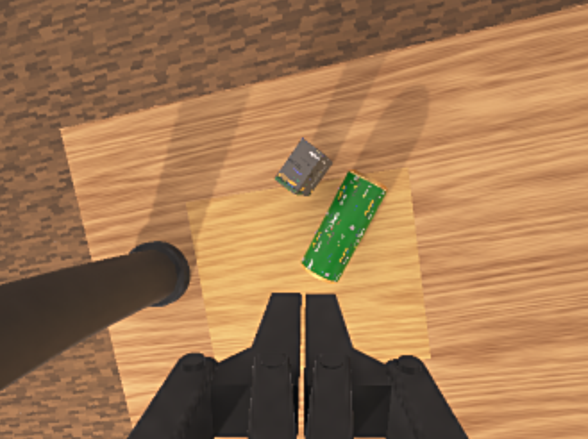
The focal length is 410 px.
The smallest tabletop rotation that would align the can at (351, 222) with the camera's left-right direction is 63 degrees.
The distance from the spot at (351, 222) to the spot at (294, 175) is 8.9 cm.
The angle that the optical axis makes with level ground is 78 degrees.
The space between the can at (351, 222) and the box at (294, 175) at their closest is 2.4 cm.
